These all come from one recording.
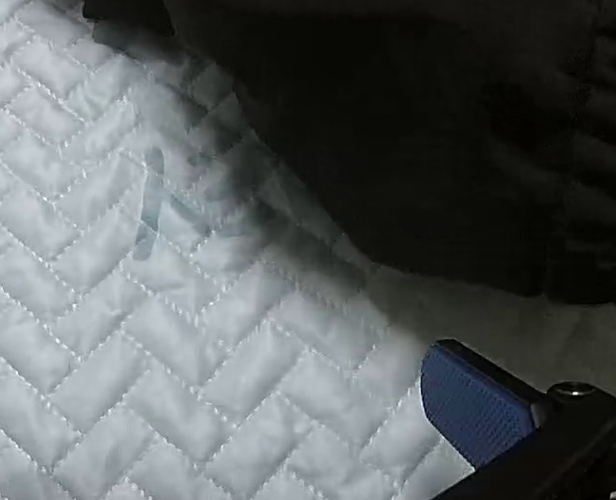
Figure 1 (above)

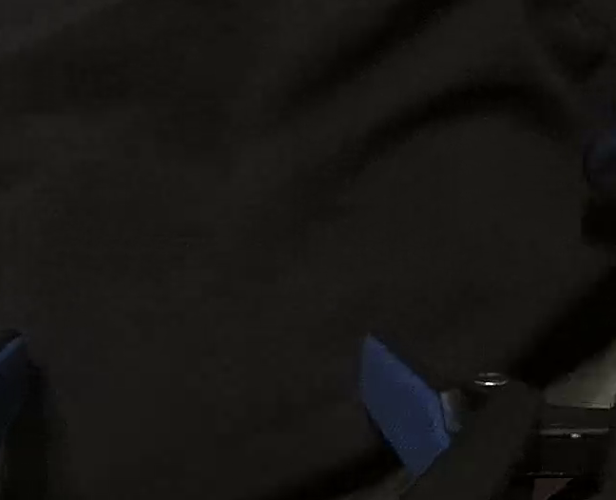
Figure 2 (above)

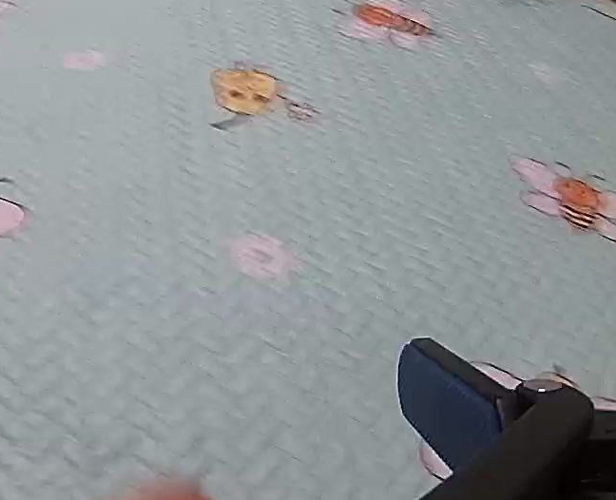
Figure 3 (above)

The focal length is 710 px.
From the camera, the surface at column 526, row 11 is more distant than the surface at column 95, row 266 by 0.566 m.
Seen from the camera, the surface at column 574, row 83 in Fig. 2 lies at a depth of 0.225 m.
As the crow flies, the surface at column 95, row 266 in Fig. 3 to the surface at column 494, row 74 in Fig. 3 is 0.584 m.
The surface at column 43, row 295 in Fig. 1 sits 0.205 m from the camera.
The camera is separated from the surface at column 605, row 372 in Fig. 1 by 0.200 m.
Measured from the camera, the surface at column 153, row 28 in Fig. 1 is 0.244 m away.
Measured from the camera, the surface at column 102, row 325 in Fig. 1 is 0.202 m away.
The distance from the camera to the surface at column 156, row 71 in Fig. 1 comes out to 0.238 m.
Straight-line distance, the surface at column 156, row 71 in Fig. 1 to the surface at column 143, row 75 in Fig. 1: 0.005 m.
